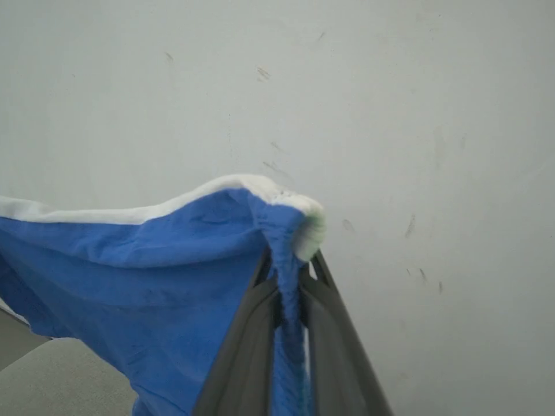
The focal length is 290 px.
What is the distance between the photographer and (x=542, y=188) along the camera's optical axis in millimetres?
204

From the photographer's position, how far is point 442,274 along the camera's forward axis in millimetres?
269

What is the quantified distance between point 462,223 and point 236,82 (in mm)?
252

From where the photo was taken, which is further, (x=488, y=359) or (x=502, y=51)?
(x=488, y=359)

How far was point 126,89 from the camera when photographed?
0.361 m

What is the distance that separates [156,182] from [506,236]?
1.333 ft

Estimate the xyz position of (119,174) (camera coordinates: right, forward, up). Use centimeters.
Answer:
(-23.3, 43.4, 4.9)

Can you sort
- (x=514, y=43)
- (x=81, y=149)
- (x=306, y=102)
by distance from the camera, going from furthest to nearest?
(x=81, y=149), (x=306, y=102), (x=514, y=43)

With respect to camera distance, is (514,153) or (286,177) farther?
(286,177)

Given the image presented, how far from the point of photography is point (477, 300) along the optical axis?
263 millimetres

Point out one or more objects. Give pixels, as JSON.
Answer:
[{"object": "garment", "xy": [157, 271]}]

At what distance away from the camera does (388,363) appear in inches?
13.70

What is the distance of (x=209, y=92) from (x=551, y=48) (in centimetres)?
28.9

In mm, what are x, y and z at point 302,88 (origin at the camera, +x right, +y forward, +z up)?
(22, 260, 110)

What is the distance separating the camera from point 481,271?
0.251m

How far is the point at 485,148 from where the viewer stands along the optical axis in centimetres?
21.2

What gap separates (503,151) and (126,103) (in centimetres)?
41.1

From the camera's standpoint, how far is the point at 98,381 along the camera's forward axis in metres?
0.467
